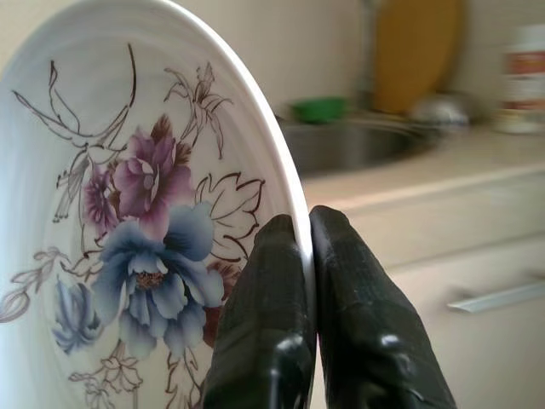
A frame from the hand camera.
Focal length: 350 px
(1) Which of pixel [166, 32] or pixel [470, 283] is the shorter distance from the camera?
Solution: pixel [166, 32]
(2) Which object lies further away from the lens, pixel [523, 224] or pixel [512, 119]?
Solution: pixel [512, 119]
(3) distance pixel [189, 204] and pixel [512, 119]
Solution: 480 mm
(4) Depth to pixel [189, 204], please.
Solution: 122 mm
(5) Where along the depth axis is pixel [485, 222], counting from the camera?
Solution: 314 mm
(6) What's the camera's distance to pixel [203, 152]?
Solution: 119 mm
